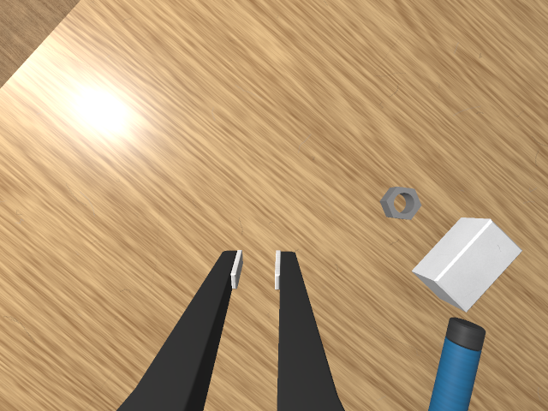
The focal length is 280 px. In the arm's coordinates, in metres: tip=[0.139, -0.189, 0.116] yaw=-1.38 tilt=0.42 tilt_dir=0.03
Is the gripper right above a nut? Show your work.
Nut: at (409, 203)
Where the gripper would land: (260, 239)
Gap right in the image ≈ 0.093 m
Gap up in the image ≈ 0.025 m
Image right, in the arm's axes = (cos(yaw), sin(yaw)) = (cos(-1.38), sin(-1.38)) = (0.190, -0.982)
Image up, in the arm's axes = (-sin(yaw), cos(yaw)) = (0.982, 0.190)
Move = gap right × image right + gap up × image up = 0.093 × (0.190, -0.982) + 0.025 × (0.982, 0.190) = (0.042, -0.087) m
New position = tip + move = (0.139, -0.189) + (0.042, -0.087) = (0.181, -0.276) m
Length of the move = √(0.042² + (-0.087)²) = 0.097 m
Lined up (within 0.02 m)? 0.097 ≥ 0.02, so no
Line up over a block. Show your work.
Block: at (467, 261)
Where the gripper would land: (260, 239)
Gap right in the image ≈ 0.116 m
Gap up in the image ≈ -0.008 m
Image right, in the arm's axes = (cos(yaw), sin(yaw)) = (cos(-1.38), sin(-1.38)) = (0.190, -0.982)
Image up, in the arm's axes = (-sin(yaw), cos(yaw)) = (0.982, 0.190)
Move = gap right × image right + gap up × image up = 0.116 × (0.190, -0.982) + (-0.008) × (0.982, 0.190) = (0.014, -0.115) m
New position = tip + move = (0.139, -0.189) + (0.014, -0.115) = (0.153, -0.304) m
Length of the move = √(0.014² + (-0.115)²) = 0.116 m
Lined up before moving (within 0.02 m)? 0.116 ≥ 0.02, so no
